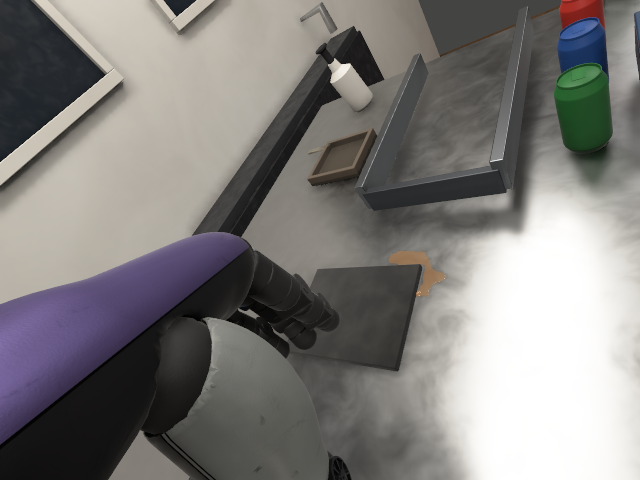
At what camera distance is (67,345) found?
0.286 ft

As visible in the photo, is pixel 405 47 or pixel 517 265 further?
pixel 405 47

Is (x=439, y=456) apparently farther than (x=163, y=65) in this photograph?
No

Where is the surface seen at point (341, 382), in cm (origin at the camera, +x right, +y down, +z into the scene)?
(2.9, 19.3, 47.8)

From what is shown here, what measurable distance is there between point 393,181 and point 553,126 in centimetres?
27.3

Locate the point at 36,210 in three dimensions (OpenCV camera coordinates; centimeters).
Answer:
(-61.6, -6.4, 76.6)

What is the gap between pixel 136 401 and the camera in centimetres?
9.7

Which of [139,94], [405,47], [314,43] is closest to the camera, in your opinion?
[139,94]

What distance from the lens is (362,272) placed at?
0.57 meters

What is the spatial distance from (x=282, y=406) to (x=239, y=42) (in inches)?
52.85

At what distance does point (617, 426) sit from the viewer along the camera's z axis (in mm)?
301

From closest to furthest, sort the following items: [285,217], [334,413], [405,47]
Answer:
[334,413] → [285,217] → [405,47]

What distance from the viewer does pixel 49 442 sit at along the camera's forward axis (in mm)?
74

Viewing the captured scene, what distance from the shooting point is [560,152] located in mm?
517

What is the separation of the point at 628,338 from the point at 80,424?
1.422ft

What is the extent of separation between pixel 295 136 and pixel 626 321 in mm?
1026

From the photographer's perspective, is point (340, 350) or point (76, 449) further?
point (340, 350)

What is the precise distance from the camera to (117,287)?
0.11 metres

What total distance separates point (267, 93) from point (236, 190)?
18.03 inches

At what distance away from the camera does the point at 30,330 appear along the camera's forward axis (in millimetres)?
86

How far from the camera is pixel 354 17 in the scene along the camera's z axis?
177.6 centimetres

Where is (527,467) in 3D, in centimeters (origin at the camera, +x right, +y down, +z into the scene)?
(18.6, 20.4, 31.6)

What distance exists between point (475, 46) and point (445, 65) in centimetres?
7.7
